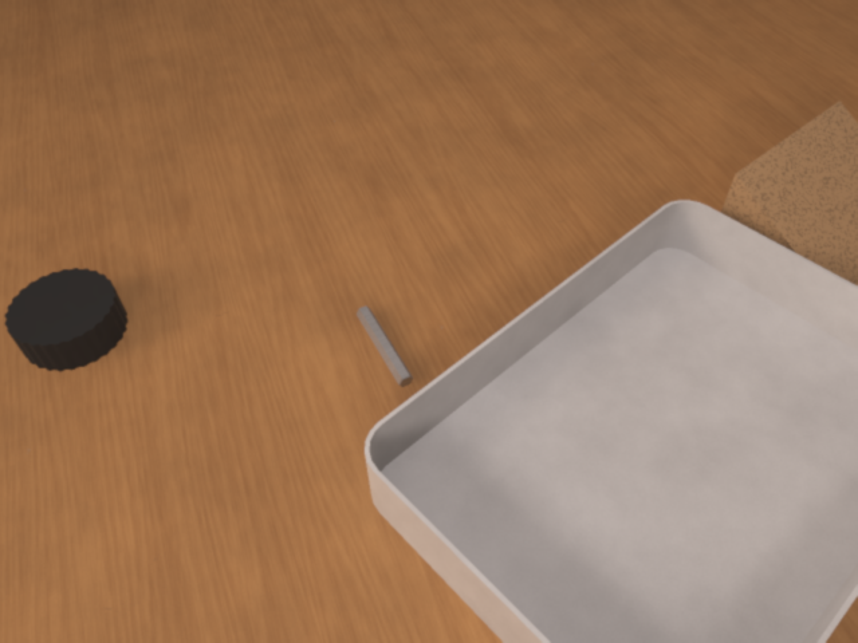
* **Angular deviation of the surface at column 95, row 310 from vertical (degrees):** 90
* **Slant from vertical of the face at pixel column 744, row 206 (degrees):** 0
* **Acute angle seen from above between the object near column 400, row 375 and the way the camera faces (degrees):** 26
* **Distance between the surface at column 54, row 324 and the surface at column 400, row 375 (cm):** 19
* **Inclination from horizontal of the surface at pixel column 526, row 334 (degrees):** 90
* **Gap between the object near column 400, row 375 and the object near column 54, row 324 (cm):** 13
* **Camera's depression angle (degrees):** 49
